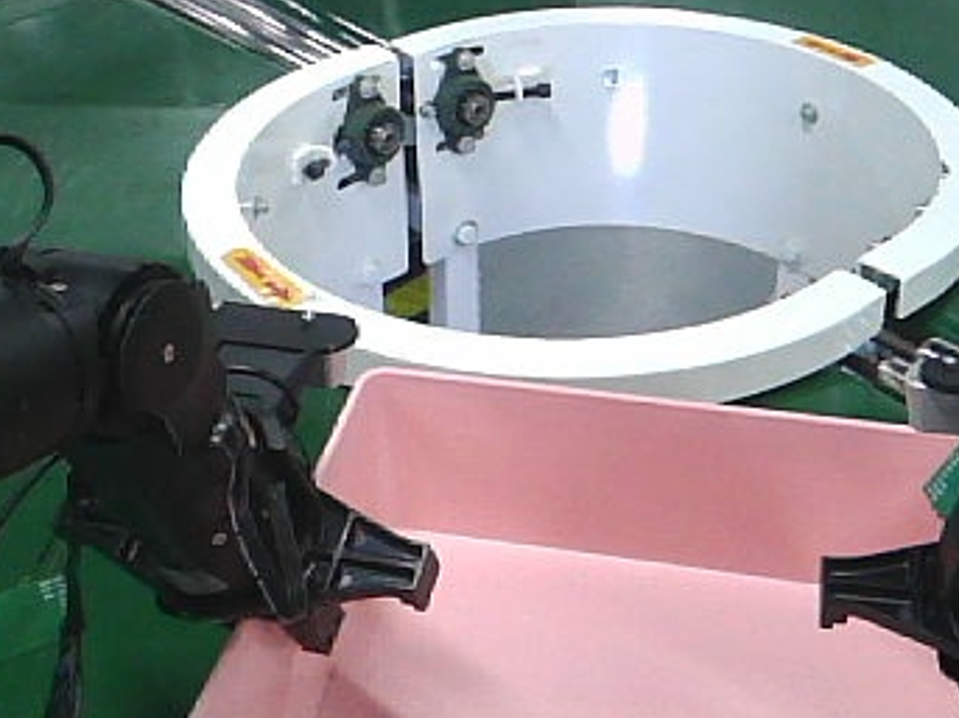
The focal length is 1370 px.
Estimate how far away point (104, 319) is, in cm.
42.3
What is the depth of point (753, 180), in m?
1.36
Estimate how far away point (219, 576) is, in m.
0.52
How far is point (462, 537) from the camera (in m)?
0.74
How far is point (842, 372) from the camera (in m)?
0.89
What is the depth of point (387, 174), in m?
1.29
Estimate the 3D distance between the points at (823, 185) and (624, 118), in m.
0.21
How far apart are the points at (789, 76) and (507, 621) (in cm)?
72.2
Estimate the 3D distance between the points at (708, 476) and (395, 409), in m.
0.17
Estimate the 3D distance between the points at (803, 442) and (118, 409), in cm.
37.0
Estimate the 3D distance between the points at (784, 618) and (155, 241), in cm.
56.1
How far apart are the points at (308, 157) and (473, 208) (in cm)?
23.8
